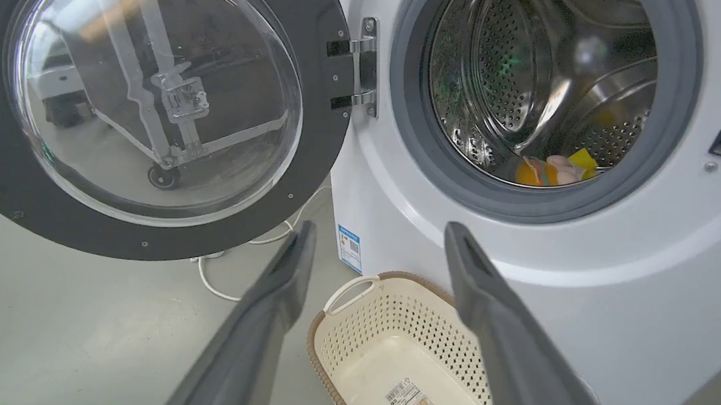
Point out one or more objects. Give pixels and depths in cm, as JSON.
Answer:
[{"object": "basket", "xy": [320, 320], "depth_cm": 50.4}, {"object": "barcode sticker", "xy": [412, 403], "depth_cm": 52.9}, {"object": "door", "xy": [147, 104], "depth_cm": 32.1}]

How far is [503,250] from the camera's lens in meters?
0.45

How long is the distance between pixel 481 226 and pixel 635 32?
1.448 ft

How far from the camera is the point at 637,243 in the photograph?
1.053 feet

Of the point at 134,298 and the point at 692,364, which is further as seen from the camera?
the point at 134,298

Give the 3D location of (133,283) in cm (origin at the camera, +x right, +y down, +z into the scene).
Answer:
(-55.7, 19.9, 79.6)

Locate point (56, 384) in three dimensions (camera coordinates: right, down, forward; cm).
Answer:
(-57.2, 34.3, 58.3)

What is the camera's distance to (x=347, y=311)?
54.9cm

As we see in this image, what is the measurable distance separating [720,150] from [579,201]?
125 mm

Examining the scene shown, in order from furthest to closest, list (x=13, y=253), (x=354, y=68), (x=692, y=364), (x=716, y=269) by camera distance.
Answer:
1. (x=13, y=253)
2. (x=354, y=68)
3. (x=692, y=364)
4. (x=716, y=269)

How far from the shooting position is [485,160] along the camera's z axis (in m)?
0.73

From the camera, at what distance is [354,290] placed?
0.66 m

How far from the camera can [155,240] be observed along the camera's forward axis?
445 mm

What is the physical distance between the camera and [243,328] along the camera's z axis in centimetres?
7.1

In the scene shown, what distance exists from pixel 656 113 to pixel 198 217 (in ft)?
1.54

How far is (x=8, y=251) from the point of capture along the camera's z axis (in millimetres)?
918

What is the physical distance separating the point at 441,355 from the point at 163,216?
0.50m

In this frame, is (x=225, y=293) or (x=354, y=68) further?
(x=225, y=293)
